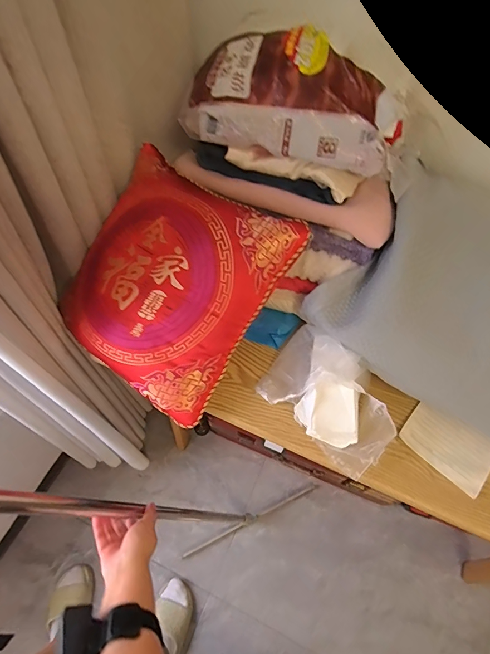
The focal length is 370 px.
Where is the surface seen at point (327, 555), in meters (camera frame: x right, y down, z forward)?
(0.258, 0.717, 1.166)

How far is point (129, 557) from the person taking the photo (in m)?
0.480

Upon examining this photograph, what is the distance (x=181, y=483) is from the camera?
1257 mm

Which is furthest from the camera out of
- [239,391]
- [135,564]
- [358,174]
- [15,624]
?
[15,624]

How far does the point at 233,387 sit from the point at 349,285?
28.2 cm

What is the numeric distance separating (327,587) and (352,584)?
74mm

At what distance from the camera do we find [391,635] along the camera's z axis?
1054 mm

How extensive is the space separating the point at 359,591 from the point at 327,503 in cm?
24.8

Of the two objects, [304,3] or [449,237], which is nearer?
[449,237]

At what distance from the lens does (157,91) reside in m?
0.667

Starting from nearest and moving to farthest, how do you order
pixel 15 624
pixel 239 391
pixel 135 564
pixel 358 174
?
pixel 135 564, pixel 358 174, pixel 239 391, pixel 15 624

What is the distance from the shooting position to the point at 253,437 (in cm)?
119.7

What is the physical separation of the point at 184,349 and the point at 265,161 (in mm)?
351

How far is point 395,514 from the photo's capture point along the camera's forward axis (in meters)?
1.182

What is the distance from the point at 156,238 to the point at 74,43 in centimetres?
28.7

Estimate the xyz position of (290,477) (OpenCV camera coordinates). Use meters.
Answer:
(0.153, 0.500, 1.236)

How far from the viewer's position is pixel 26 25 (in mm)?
462

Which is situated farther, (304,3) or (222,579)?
(222,579)

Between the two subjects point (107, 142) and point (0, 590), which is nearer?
point (107, 142)

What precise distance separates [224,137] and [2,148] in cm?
31.6

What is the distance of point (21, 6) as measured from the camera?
45.5cm

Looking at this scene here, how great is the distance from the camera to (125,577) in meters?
0.450

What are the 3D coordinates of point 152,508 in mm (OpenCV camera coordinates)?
(-146, 285, 584)
